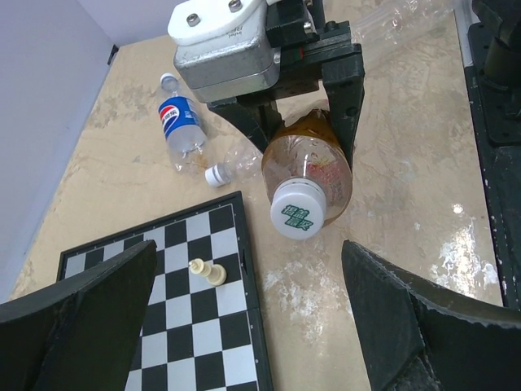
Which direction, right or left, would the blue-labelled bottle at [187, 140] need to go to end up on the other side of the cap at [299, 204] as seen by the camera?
Right
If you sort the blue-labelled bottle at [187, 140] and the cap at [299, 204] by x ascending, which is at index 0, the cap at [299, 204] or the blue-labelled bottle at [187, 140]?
The blue-labelled bottle
